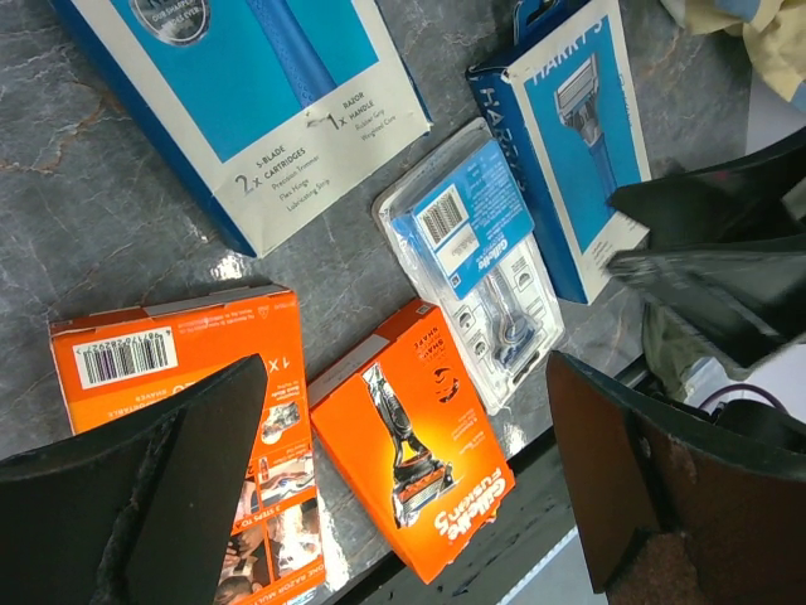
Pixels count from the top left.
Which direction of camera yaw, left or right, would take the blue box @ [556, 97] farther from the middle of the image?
left
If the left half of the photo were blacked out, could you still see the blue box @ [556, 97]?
yes
